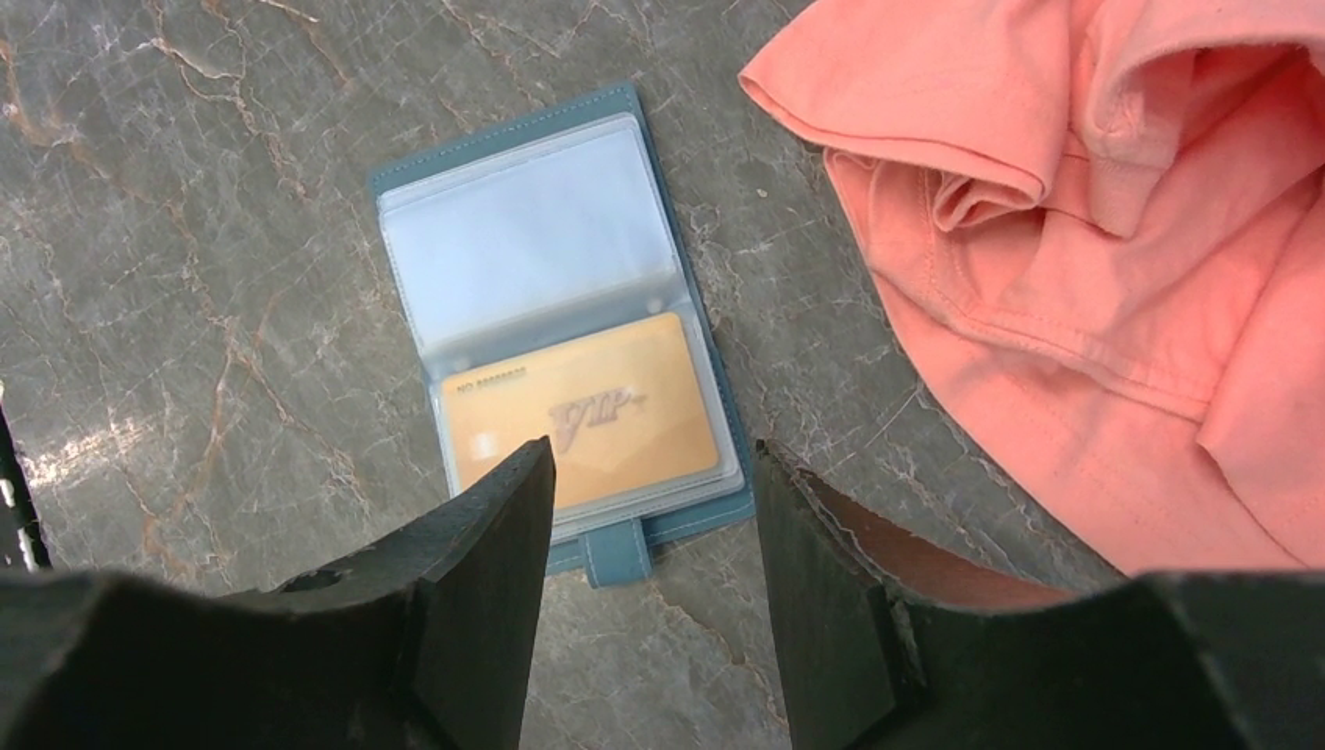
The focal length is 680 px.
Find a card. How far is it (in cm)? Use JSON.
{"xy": [600, 391], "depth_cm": 22.5}
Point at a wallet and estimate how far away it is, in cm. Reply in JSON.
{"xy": [539, 264], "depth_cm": 23.0}
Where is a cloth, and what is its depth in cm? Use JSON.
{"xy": [1107, 167], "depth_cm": 18.1}
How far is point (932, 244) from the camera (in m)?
0.22
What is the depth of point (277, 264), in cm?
25.3
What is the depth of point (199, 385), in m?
0.25
